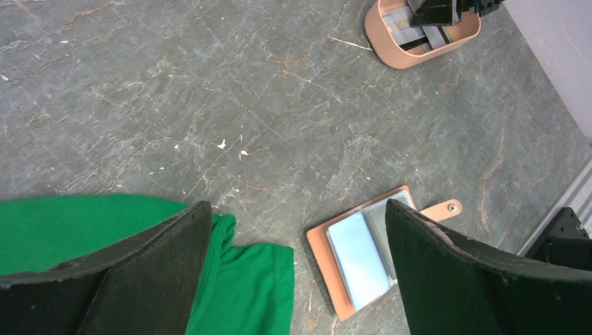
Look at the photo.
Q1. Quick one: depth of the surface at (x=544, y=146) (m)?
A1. 0.525 m or so.

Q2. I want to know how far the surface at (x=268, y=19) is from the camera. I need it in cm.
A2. Maybe 37.8 cm.

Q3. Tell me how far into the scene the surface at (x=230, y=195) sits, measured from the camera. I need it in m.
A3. Roughly 0.320 m from the viewpoint.

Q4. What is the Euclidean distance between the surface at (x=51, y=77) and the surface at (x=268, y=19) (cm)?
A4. 24.0 cm or so.

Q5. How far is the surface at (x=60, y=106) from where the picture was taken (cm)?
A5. 28.0 cm from the camera.

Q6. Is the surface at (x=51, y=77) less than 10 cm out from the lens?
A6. No

